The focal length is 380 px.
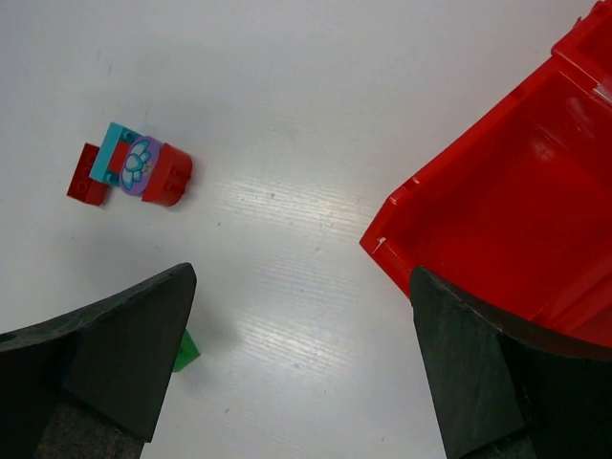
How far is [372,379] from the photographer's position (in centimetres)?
31.6

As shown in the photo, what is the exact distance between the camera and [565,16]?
0.995 feet

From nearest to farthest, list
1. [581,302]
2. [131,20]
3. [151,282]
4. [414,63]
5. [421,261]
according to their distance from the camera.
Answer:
1. [151,282]
2. [581,302]
3. [421,261]
4. [414,63]
5. [131,20]

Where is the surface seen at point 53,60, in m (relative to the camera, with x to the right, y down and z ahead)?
(-0.333, -0.214, 0.475)

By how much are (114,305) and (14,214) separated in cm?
48.7

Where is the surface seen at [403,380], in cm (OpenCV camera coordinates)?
(7.4, 12.6, 30.9)

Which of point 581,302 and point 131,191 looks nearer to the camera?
point 581,302

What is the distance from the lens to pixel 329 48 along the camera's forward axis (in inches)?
14.27

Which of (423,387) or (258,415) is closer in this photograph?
(423,387)

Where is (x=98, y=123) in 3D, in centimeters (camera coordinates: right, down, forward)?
(-25.3, -12.3, 44.0)

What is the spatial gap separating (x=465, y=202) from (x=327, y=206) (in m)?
0.118

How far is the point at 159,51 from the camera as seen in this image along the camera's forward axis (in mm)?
425

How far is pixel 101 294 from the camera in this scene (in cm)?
41.0

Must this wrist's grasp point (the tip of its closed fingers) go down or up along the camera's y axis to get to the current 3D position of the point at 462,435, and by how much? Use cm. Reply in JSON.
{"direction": "down", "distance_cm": 3.5}

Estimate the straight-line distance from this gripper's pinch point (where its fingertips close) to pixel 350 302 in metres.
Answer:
0.190

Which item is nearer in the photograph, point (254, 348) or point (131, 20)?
point (254, 348)

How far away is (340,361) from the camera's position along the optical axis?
12.81 inches

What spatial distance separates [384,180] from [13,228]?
45.7cm

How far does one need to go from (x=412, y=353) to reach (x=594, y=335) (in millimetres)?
132

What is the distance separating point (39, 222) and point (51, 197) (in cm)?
3.3

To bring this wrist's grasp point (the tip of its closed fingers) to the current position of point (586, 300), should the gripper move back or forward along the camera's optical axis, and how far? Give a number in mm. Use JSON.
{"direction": "forward", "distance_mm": 62}

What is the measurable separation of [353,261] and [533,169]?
16.3cm

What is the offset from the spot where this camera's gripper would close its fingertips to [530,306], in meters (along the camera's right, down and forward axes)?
(0.154, 0.036, 0.107)

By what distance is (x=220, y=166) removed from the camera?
384 millimetres

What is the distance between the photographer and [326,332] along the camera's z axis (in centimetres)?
33.2

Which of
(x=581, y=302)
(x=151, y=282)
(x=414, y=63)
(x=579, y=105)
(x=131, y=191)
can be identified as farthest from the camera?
(x=131, y=191)

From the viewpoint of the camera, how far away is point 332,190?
0.346 m
